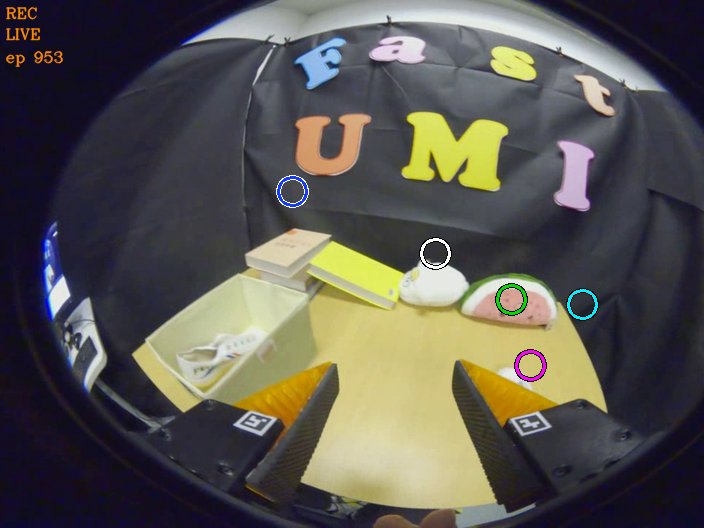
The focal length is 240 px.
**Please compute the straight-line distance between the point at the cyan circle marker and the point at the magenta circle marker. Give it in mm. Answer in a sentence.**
They're about 725 millimeters apart.

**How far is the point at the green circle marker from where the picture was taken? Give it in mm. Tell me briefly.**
Looks like 520 millimeters.

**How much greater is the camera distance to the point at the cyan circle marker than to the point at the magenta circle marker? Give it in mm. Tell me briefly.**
306 millimeters.

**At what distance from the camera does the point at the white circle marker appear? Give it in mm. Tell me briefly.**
Close to 867 millimeters.

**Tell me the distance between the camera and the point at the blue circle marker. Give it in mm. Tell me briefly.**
966 millimeters from the camera.

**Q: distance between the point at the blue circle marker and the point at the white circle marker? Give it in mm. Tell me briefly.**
Approximately 671 millimeters.

